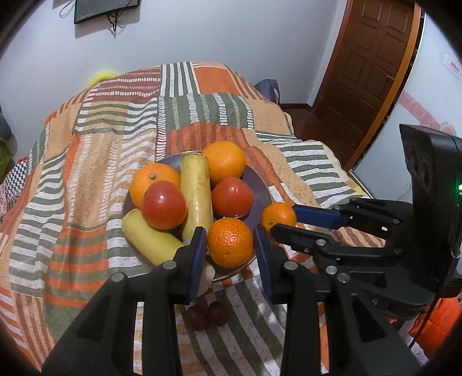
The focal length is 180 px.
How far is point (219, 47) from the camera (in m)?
0.968
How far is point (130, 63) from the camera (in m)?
0.759
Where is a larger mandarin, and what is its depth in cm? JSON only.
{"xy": [230, 242], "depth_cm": 11.1}
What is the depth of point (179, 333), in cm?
12.3
